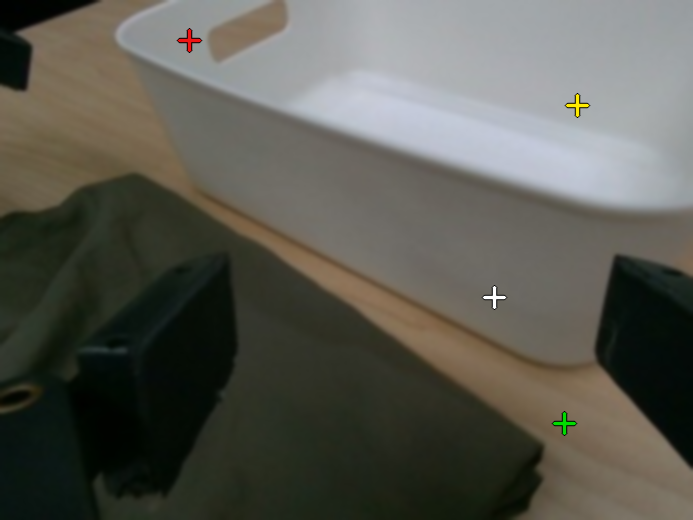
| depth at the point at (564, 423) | 17.2 centimeters |
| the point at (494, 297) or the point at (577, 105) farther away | The point at (577, 105) |
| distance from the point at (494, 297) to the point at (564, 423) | 5.4 centimeters |
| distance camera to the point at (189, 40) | 27.4 centimeters |
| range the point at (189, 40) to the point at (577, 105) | 23.9 centimeters |
